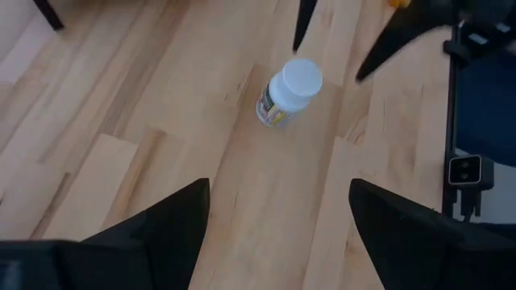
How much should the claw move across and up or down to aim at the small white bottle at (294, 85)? Right 0.023 metres, up 0.025 metres.
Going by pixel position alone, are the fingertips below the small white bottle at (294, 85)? Yes.
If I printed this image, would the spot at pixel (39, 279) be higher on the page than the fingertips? No.
